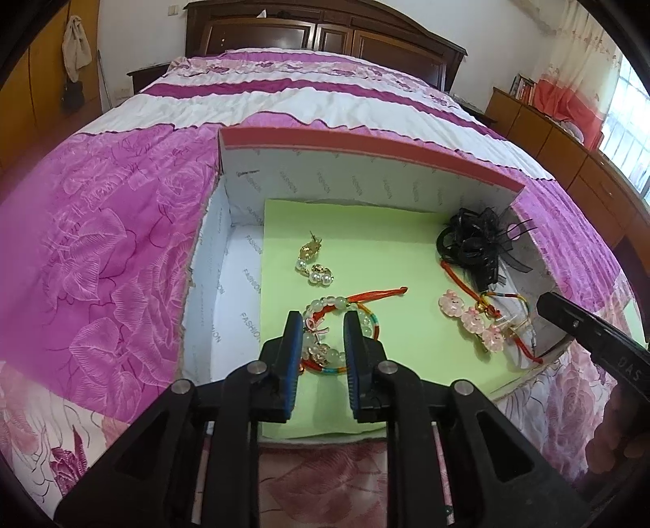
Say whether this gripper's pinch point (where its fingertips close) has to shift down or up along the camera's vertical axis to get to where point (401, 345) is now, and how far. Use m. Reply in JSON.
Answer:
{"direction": "down", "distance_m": 0.022}

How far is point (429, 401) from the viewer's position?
0.063 meters

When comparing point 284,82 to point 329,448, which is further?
point 284,82

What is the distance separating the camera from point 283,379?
0.074 m

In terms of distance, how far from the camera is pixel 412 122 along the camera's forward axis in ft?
1.623

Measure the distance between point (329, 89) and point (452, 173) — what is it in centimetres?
59.1

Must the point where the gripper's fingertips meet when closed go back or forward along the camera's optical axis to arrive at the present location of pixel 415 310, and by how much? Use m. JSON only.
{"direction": "forward", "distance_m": 0.040}

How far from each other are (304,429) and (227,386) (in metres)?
0.070

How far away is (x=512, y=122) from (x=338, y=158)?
2.222 meters

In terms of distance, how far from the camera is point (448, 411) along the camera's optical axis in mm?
59

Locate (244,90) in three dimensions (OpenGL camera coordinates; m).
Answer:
(-0.203, 0.447, -0.531)

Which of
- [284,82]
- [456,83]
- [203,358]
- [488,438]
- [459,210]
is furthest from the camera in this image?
[456,83]

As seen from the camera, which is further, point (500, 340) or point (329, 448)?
point (500, 340)

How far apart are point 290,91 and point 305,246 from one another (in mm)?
488

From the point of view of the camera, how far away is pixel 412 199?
0.201m

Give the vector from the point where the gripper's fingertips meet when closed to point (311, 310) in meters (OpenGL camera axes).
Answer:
(-0.005, 0.003, -0.021)

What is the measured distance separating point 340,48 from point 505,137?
147.3 cm

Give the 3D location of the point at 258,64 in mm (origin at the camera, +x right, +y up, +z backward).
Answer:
(-287, 895, -863)

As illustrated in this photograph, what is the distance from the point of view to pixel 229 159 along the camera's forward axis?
14.9 cm

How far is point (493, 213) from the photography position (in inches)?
7.76

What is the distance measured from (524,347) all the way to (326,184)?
0.223 meters

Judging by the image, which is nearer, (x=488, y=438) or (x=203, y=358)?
(x=488, y=438)

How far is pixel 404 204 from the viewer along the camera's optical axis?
0.676 ft

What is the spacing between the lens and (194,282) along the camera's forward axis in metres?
0.112

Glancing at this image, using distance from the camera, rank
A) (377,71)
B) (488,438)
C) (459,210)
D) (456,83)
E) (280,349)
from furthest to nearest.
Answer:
(456,83), (377,71), (459,210), (280,349), (488,438)

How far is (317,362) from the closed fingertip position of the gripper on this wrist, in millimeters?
24

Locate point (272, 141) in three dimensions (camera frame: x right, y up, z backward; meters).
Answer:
(-0.031, 0.075, -0.144)
